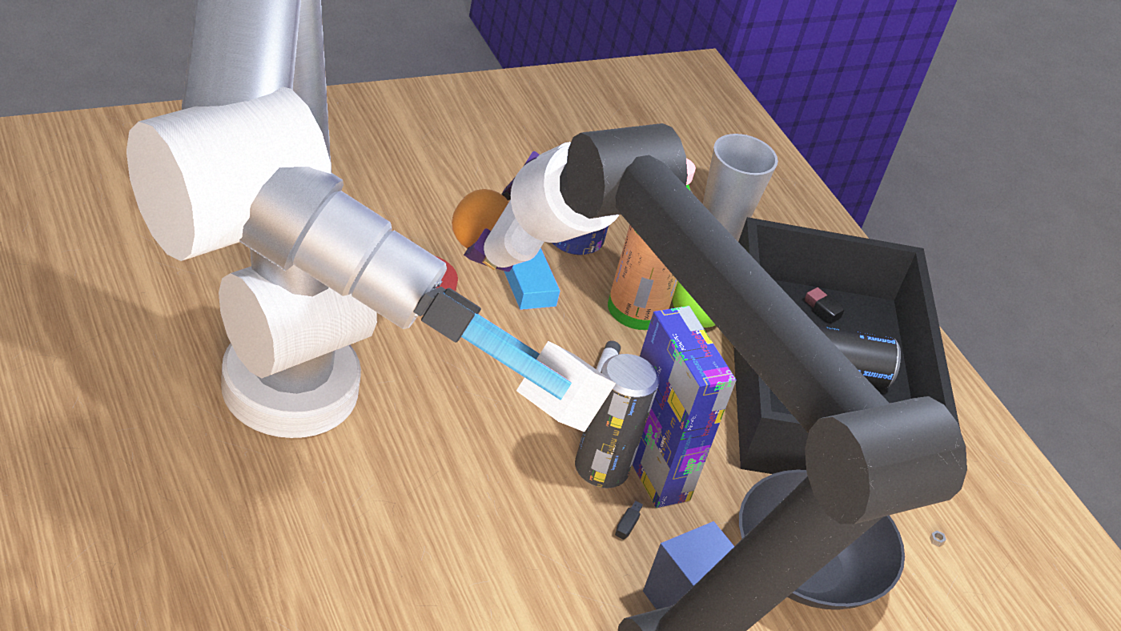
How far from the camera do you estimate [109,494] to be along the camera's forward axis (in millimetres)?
1330

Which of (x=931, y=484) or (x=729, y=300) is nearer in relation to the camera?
(x=931, y=484)

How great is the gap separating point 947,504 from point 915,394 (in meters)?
0.136

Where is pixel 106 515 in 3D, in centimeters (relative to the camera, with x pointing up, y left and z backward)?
(-17.1, 38.9, -131.4)

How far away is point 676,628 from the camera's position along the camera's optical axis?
1144mm

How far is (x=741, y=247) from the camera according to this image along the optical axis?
1.051 meters

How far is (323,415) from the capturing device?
1405 mm

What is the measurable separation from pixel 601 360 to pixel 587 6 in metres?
1.218

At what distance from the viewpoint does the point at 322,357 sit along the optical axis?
139.4 centimetres

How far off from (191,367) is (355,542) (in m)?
0.254

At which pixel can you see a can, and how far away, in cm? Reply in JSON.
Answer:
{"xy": [617, 422], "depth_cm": 137.5}

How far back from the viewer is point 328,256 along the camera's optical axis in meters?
1.044

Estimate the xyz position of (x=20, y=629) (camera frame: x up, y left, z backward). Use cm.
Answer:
(-25.0, 43.0, -121.9)

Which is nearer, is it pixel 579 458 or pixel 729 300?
pixel 729 300

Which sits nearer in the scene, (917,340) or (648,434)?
(648,434)

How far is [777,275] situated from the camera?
1.704 meters

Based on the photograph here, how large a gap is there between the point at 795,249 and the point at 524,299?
31.3 cm

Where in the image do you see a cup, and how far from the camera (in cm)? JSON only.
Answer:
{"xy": [737, 179], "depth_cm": 166.2}

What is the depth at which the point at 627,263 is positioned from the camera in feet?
5.145
